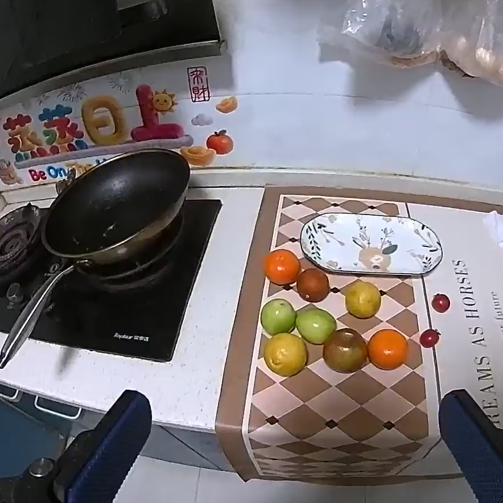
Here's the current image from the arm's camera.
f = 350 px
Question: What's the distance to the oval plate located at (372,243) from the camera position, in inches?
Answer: 26.2 in

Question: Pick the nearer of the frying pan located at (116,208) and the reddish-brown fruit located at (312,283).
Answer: the reddish-brown fruit

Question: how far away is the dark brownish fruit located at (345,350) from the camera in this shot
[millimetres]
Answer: 480 mm

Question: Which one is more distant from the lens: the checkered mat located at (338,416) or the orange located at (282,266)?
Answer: the orange

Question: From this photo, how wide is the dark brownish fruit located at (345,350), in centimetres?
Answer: 6.4 cm

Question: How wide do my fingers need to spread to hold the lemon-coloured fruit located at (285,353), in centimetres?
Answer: 6.3 cm

